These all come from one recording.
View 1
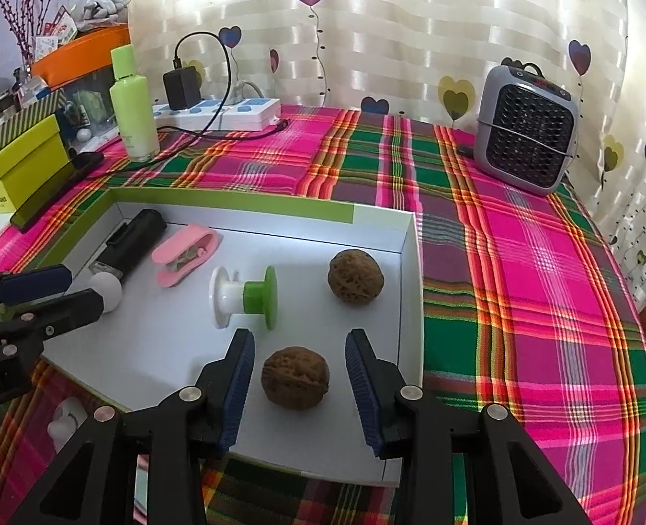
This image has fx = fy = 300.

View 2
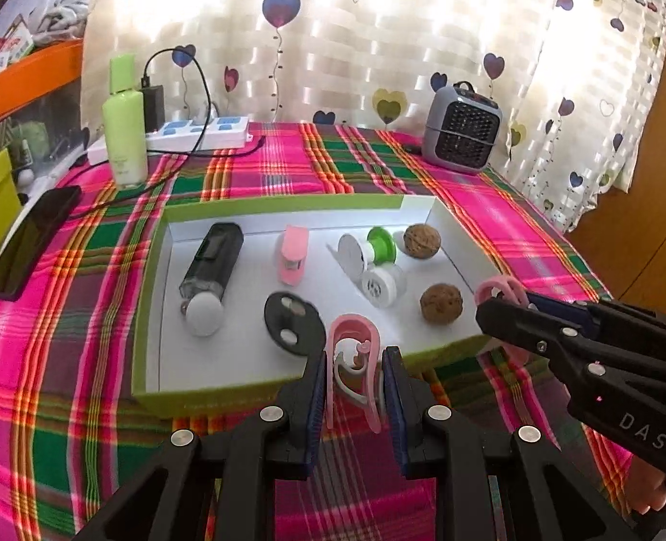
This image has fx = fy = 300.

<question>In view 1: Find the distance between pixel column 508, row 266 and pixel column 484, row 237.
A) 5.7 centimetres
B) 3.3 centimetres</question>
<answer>B</answer>
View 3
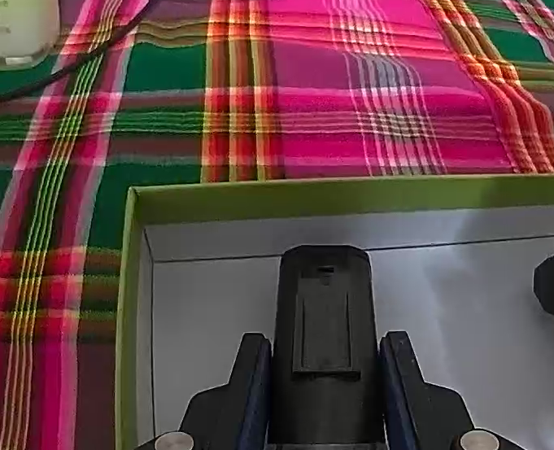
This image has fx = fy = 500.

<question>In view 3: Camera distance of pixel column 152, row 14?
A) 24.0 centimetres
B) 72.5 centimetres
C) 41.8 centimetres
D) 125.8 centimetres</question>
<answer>A</answer>
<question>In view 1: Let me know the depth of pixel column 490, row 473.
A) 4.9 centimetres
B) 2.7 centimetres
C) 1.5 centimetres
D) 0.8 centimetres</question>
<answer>A</answer>
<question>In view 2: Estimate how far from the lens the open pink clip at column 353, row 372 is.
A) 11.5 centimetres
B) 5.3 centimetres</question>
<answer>A</answer>
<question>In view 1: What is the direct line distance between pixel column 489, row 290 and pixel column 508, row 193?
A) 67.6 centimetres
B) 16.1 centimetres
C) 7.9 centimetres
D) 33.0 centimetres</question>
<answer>B</answer>
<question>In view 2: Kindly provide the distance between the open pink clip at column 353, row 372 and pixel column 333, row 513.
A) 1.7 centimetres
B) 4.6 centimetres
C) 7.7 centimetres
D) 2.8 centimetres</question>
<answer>C</answer>
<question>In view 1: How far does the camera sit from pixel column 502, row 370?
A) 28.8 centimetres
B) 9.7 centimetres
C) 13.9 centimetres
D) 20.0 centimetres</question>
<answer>C</answer>
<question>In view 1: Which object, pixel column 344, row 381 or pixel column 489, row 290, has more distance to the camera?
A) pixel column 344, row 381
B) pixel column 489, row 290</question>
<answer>B</answer>
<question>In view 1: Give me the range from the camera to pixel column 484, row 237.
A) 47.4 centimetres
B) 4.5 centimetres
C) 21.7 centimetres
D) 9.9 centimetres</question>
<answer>C</answer>
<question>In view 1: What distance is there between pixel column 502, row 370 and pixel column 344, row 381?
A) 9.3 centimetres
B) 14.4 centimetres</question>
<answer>A</answer>
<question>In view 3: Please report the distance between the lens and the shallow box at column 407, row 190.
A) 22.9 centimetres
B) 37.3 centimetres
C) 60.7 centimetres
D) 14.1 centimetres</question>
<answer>D</answer>
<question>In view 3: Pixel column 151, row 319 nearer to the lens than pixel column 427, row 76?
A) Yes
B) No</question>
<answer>A</answer>
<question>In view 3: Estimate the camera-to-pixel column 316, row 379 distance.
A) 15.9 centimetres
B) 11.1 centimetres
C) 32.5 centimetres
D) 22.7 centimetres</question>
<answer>B</answer>
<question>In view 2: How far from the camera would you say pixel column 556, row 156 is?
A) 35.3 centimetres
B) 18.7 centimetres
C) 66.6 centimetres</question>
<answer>C</answer>
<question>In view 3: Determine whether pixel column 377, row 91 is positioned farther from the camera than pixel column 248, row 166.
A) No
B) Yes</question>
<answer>B</answer>
